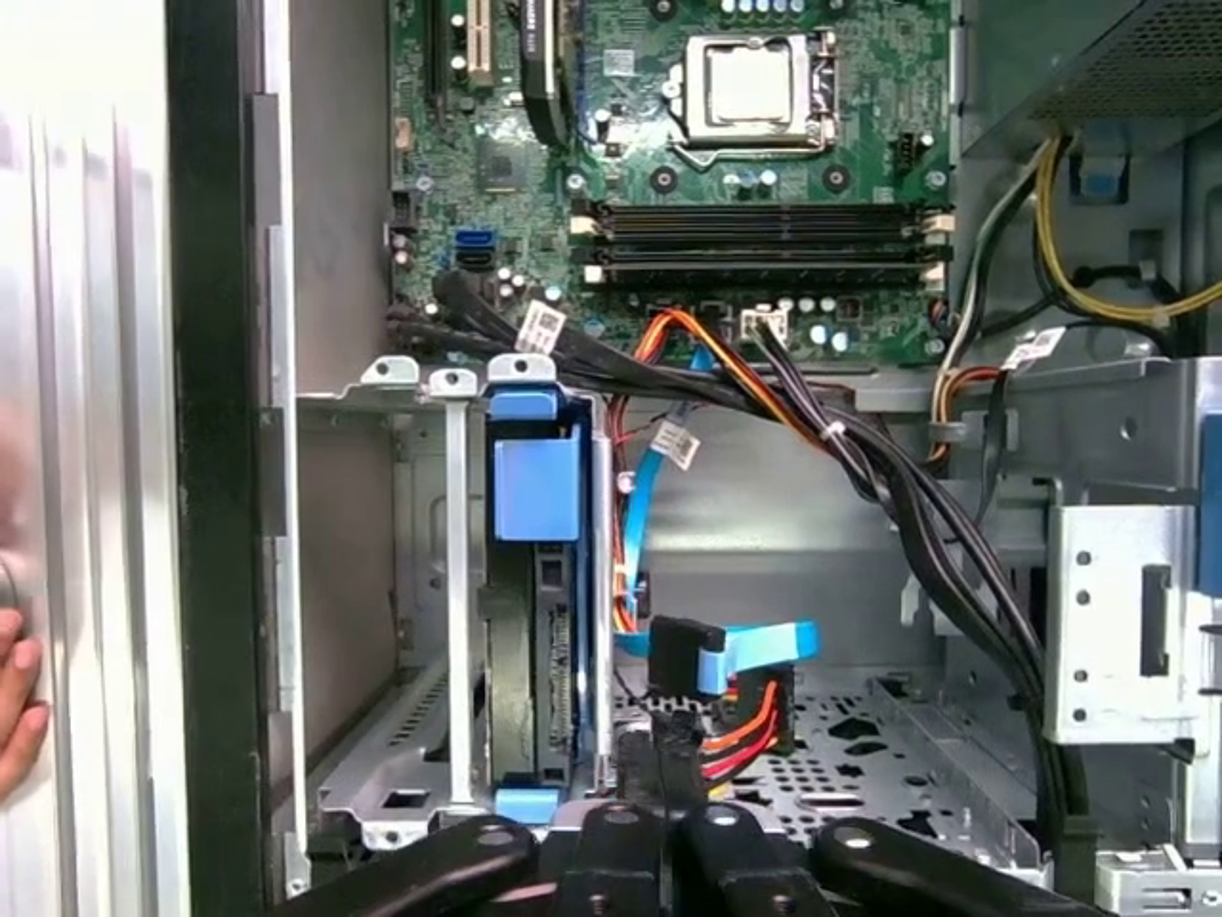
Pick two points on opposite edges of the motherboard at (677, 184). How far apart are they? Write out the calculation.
Physical size ≈ 24.4 cm
Endpoints: (392, 184), (948, 184)
Size in the image = 948 - 392 = 556 px
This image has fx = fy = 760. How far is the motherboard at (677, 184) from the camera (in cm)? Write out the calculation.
Depth = focal length × physical size / size in the image = 760 × 24.4 / 556 = 33.4 cm
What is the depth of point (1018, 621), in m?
0.229
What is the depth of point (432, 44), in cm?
32.2
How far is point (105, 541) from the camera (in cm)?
36.3
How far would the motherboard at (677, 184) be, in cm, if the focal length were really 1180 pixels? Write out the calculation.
Depth = focal length × physical size / size in the image = 1180 × 24.4 / 556 = 51.8 cm
